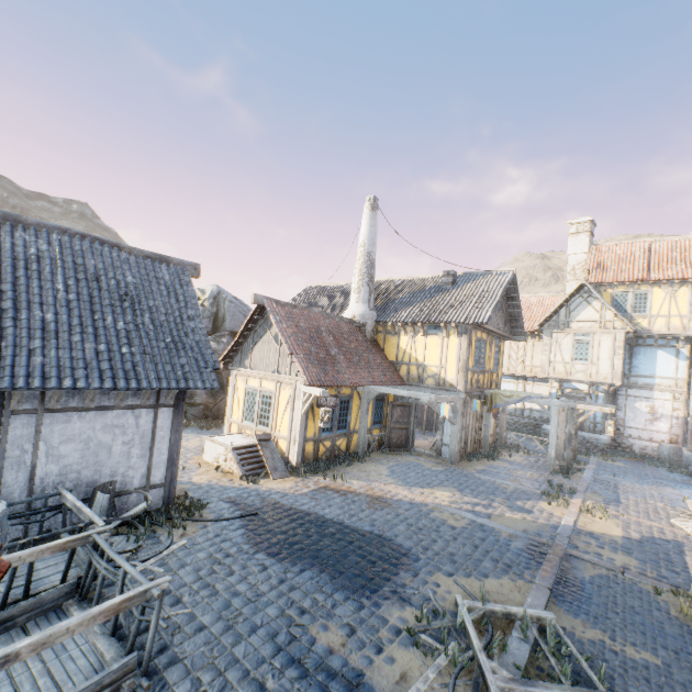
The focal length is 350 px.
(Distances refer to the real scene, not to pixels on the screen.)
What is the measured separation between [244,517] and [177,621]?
10.5ft

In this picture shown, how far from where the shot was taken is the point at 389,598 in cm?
587

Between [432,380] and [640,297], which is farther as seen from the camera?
[640,297]

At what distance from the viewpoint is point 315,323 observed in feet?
46.8

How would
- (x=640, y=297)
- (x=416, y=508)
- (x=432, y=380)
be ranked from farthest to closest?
(x=640, y=297) → (x=432, y=380) → (x=416, y=508)

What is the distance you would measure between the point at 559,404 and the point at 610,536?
6.75 meters

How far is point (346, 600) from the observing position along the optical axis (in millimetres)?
5711

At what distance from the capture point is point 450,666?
464 centimetres

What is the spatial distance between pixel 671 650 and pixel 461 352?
10.5 metres

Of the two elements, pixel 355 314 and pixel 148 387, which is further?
pixel 355 314

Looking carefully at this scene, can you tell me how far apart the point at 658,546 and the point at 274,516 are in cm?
963

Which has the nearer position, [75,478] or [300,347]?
[75,478]

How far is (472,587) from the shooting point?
6.40 m

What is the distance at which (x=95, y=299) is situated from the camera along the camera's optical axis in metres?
7.13

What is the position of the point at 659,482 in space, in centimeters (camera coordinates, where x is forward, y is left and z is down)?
(1493, -1330, 581)

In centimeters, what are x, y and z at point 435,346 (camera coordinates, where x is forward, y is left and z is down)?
(1573, -400, 4)

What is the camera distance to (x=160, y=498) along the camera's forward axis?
794 centimetres

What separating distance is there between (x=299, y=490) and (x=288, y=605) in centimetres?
468

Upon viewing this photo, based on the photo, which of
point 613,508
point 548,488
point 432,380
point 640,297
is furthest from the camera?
point 640,297

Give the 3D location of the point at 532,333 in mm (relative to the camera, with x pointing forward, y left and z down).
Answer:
(24154, -12768, -848)

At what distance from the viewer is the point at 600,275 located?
21.3 m

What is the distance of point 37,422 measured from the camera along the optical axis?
20.2 ft

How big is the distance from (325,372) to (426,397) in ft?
12.0
